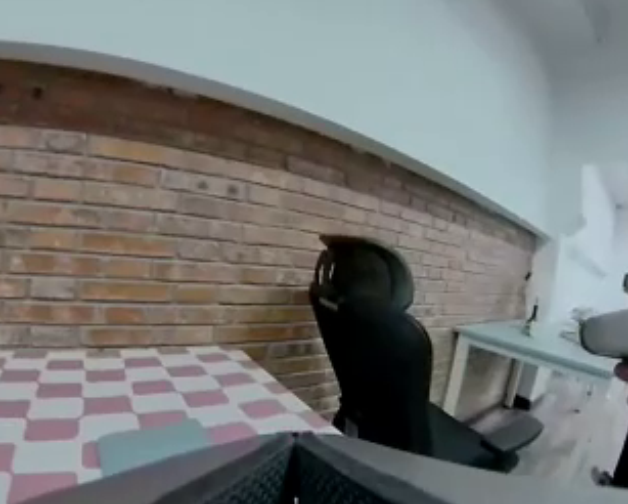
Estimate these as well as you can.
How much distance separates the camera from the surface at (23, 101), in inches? The surface at (23, 101) sits about 20.4 inches away.
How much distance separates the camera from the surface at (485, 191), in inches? The surface at (485, 191) sits about 56.4 inches away.
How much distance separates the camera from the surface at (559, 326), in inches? The surface at (559, 326) sits about 75.2 inches away.
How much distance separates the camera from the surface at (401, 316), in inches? The surface at (401, 316) sits about 22.7 inches away.
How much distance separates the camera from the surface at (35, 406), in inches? The surface at (35, 406) sits about 14.1 inches away.
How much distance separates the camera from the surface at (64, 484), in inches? The surface at (64, 484) sits about 9.2 inches away.
